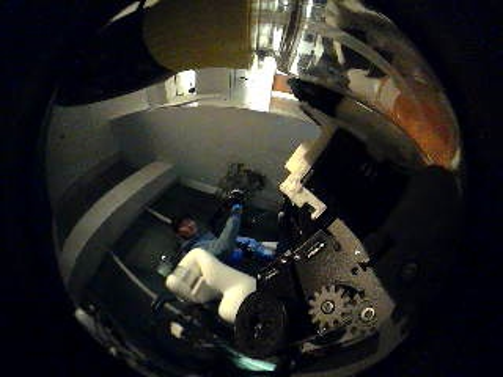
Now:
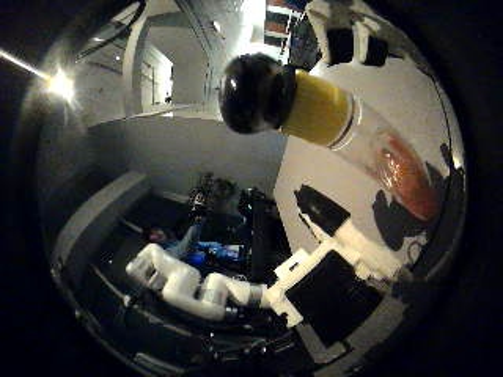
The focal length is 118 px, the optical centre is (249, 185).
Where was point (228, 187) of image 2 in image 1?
[258, 179]
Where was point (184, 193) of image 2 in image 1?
[213, 184]
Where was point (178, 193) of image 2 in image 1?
[206, 184]
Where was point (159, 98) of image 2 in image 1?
[183, 89]
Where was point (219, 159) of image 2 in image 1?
[250, 149]
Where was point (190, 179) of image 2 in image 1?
[219, 170]
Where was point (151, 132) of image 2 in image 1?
[177, 122]
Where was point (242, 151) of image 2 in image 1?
[275, 141]
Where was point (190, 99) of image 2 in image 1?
[216, 89]
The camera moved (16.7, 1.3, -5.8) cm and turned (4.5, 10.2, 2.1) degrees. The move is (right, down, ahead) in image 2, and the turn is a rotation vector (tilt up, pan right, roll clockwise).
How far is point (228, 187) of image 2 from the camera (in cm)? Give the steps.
In image 1: (258, 179)
Lens distortion: small
Corrected for the turn = (258, 179) rotated by (-4.5, -10.2, -2.1) degrees = (237, 188)
Parallax in x = 237 − 228 = 9 px, too small to triangulate
Depth by eye ≈ 217.3 cm
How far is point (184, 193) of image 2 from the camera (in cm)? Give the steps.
In image 1: (213, 184)
Lens distortion: too large to triangulate
Depth by eye ≈ 237.1 cm
